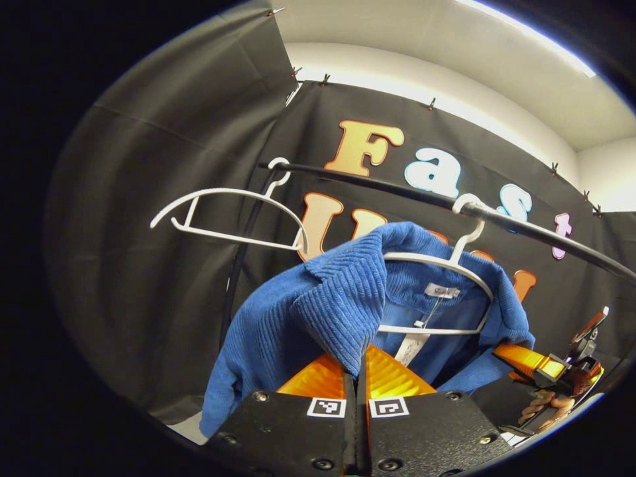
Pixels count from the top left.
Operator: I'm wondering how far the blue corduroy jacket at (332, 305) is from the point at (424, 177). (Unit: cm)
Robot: In the real scene, the point at (424, 177) and the blue corduroy jacket at (332, 305) are separated by 78.9 cm, point to point.
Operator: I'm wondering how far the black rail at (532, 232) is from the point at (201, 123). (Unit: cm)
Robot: In the real scene, the point at (201, 123) and the black rail at (532, 232) are separated by 88.3 cm, point to point.
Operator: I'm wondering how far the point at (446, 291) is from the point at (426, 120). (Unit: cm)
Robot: In the real scene, the point at (426, 120) and the point at (446, 291) are separated by 95.8 cm, point to point.
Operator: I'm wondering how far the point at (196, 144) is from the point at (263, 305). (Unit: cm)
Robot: In the real scene, the point at (263, 305) and the point at (196, 144) are separated by 71.7 cm, point to point.
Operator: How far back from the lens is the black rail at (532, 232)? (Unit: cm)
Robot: From where the picture was taken, the black rail at (532, 232) is about 13.9 cm away.
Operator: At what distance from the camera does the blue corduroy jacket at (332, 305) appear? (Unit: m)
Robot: The blue corduroy jacket at (332, 305) has a depth from the camera of 0.116 m.
